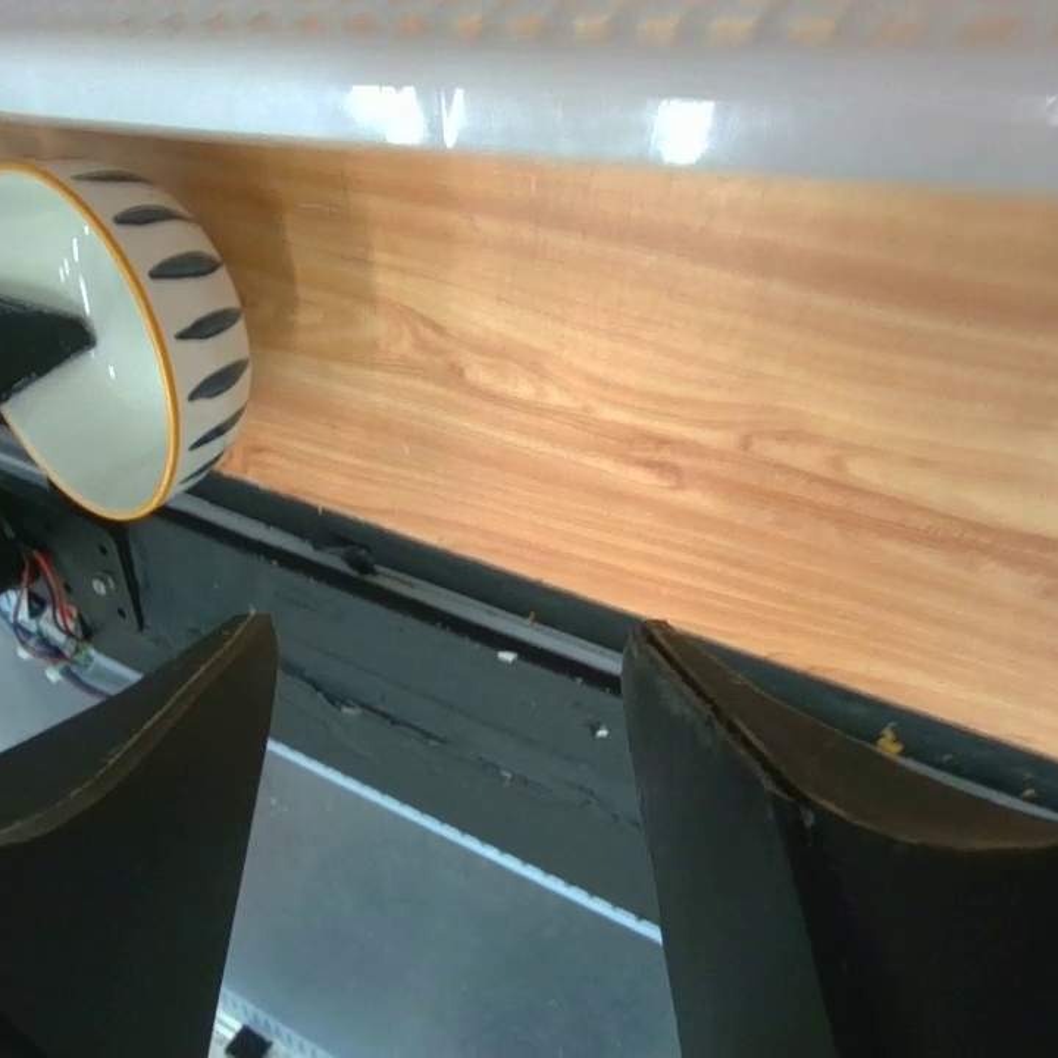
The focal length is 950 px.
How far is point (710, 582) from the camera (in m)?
0.293
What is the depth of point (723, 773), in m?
0.092
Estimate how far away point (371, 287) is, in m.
0.301
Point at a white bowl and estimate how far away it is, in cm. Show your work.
Position in the image: (102, 232)
Opposite edges: (54, 162), (169, 497)
Size in the image = sqrt((169 - 54)**2 + (497 - 162)**2) = 354 px
Physical size ~ 10.3 cm
Distance = focal length * physical size / size in the image = 950 * 10.3 / 354 = 27.6 cm
